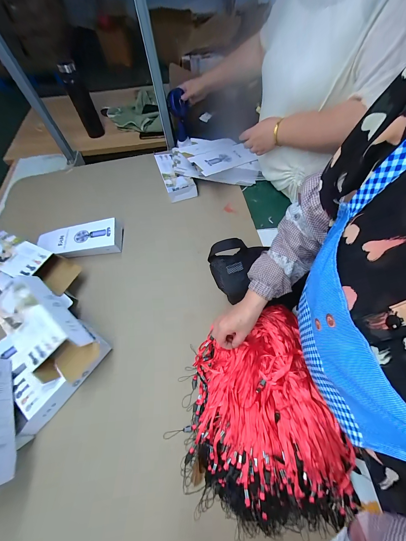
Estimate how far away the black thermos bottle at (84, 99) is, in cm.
96.0
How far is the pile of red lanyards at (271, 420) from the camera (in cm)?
44.1
